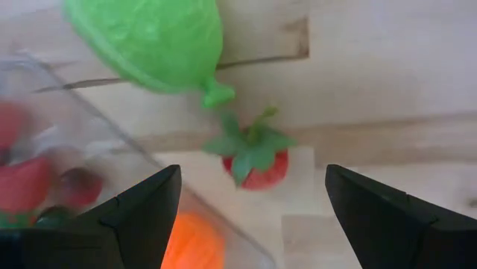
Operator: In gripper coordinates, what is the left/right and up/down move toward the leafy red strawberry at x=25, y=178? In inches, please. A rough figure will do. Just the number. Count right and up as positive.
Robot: -6, -1
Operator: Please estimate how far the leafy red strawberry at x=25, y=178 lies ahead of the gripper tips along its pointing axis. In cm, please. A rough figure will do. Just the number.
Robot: 4
